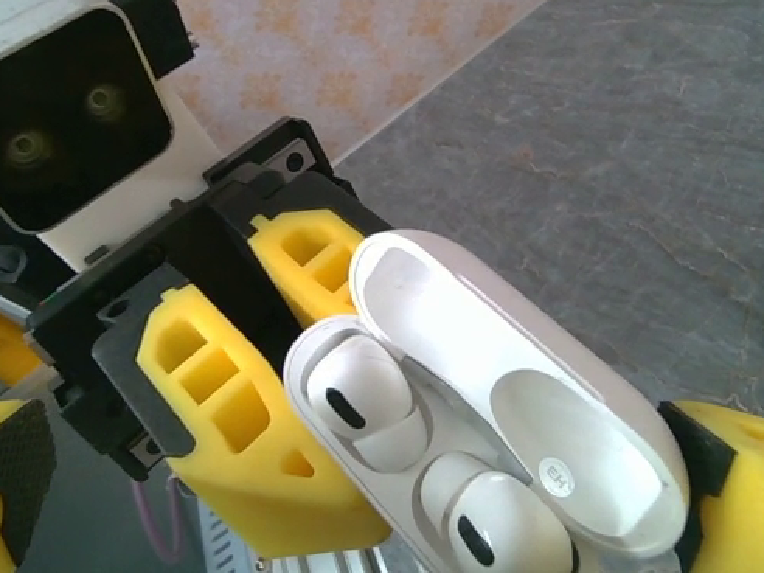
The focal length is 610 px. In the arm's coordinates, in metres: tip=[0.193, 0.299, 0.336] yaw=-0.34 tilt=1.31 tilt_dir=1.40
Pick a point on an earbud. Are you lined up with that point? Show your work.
Earbud: at (359, 392)
Spot straight below the gripper: (349, 430)
Offset right in the image: about 0.003 m
Offset up in the image: about 0.004 m
Image right, in the arm's axes = (cos(yaw), sin(yaw)) = (cos(-0.34), sin(-0.34)) = (0.943, -0.333)
Image up, in the arm's axes = (-sin(yaw), cos(yaw)) = (0.333, 0.943)
Move = offset right * image right + offset up * image up = 0.003 * (0.943, -0.333) + 0.004 * (0.333, 0.943) = (0.004, 0.003) m
Goal = tip + move = (0.193, 0.299) + (0.004, 0.003) = (0.197, 0.302) m
Length of the move = sqrt(0.004^2 + 0.003^2) = 0.005 m
Lined up (within 0.02 m)? 0.005 < 0.02, so yes
